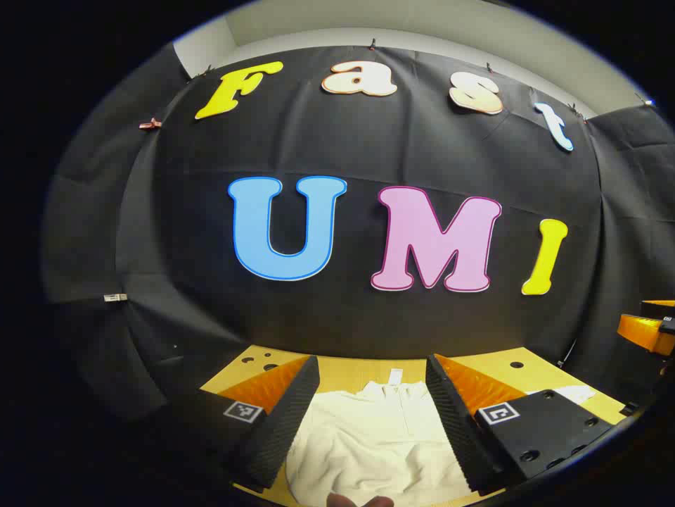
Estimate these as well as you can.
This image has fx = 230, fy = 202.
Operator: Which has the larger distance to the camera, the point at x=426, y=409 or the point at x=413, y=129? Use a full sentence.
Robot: Depth comparison of the point at x=426, y=409 and the point at x=413, y=129: the farther is the point at x=413, y=129.
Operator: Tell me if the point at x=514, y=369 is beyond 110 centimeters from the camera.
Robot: no
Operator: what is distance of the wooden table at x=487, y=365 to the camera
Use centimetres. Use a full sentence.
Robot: The camera's distance to the wooden table at x=487, y=365 comes out to 54.9 centimeters.
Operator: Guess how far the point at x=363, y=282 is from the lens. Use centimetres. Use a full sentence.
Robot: In camera coordinates, the point at x=363, y=282 has a depth of 61.5 centimeters.
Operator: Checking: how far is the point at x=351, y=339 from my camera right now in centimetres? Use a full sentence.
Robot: Looking through the camera, the point at x=351, y=339 is about 67.1 centimeters away.
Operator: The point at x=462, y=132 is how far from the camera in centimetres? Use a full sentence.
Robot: The point at x=462, y=132 is at a depth of 49.2 centimeters.
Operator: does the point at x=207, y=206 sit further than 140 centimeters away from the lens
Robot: no
